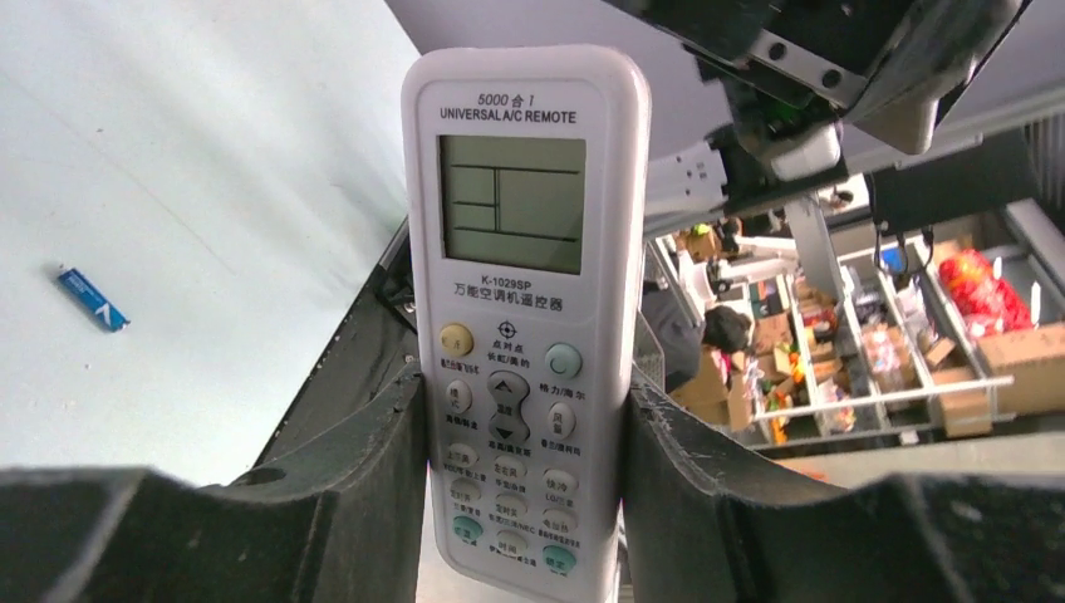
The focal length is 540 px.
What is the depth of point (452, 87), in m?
0.10
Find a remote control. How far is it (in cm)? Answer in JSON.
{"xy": [521, 313], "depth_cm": 10.9}
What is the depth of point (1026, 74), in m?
0.65
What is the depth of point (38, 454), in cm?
28.5
